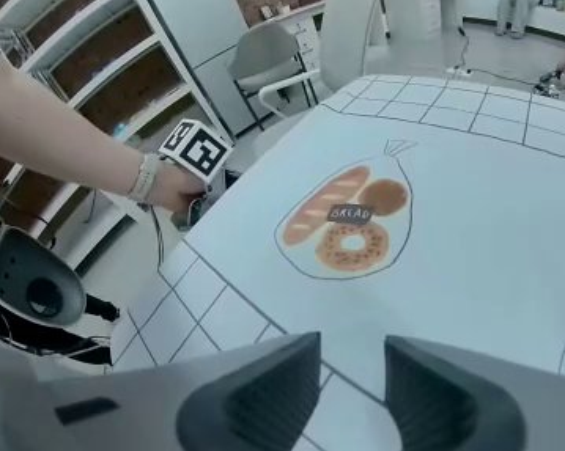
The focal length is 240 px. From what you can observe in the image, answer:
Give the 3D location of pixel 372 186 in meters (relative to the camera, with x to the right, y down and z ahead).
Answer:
(0.094, -0.043, 0.240)

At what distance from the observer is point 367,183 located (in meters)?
0.245

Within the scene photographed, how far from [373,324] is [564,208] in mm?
209

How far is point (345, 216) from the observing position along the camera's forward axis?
0.233 m

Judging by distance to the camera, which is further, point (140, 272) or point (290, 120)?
point (140, 272)

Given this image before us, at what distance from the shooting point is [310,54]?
6.279ft

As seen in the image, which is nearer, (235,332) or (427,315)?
(427,315)

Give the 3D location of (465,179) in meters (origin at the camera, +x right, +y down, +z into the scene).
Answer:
(0.179, -0.048, 0.188)

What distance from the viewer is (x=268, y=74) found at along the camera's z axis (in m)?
1.387

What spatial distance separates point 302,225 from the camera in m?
0.251

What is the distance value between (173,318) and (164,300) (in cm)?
3.2

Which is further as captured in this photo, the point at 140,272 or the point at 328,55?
the point at 140,272

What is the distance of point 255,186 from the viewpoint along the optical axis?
0.330 m

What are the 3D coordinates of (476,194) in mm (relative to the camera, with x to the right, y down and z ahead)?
(180, -31, 174)

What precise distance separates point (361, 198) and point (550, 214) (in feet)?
0.616

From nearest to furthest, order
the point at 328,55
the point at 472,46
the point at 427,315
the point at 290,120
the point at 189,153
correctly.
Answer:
1. the point at 427,315
2. the point at 189,153
3. the point at 328,55
4. the point at 290,120
5. the point at 472,46

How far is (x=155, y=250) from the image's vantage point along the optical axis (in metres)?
1.721

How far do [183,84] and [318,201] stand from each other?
203.0 cm

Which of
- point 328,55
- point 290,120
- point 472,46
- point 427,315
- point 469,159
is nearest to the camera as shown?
point 427,315

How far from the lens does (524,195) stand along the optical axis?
0.479 feet

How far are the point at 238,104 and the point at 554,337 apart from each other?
2190 mm

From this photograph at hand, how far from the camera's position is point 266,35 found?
3.805ft

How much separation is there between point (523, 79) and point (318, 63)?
1804mm
